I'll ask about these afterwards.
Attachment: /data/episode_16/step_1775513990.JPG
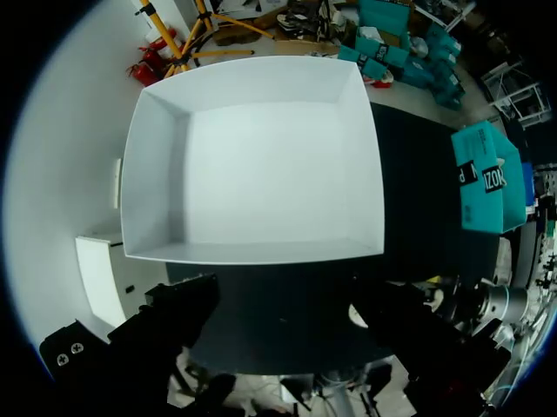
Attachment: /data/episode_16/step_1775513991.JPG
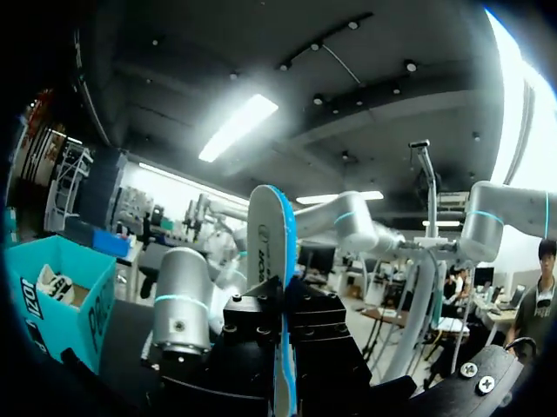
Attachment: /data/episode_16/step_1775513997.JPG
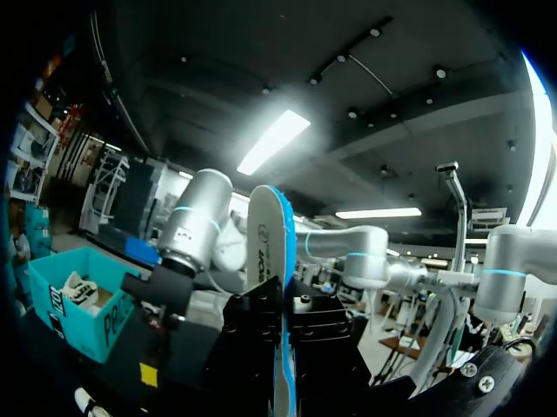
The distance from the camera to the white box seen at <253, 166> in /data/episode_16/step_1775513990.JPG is 34.3 centimetres.
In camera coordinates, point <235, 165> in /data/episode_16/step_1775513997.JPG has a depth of 400.4 centimetres.
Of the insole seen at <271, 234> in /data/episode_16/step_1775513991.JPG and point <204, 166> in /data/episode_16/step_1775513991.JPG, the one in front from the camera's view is the insole seen at <271, 234> in /data/episode_16/step_1775513991.JPG.
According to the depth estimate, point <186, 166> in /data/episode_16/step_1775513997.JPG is 440.0 centimetres from the camera.
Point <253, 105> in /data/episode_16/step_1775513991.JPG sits 171.2 centimetres from the camera.
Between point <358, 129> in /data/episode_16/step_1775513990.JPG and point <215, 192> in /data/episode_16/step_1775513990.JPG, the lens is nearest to point <358, 129> in /data/episode_16/step_1775513990.JPG.
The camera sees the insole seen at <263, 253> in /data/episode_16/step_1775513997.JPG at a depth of 13.3 centimetres.
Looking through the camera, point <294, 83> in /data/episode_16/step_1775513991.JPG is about 184.9 centimetres away.
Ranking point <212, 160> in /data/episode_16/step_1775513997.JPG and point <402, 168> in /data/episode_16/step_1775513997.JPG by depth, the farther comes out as point <212, 160> in /data/episode_16/step_1775513997.JPG.
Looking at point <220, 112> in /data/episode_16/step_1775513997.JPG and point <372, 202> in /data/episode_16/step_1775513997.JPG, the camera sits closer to point <220, 112> in /data/episode_16/step_1775513997.JPG.
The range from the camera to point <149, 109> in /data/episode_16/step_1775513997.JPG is 242.6 centimetres.
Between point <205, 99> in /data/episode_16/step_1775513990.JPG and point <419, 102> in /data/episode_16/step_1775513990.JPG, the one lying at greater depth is point <419, 102> in /data/episode_16/step_1775513990.JPG.
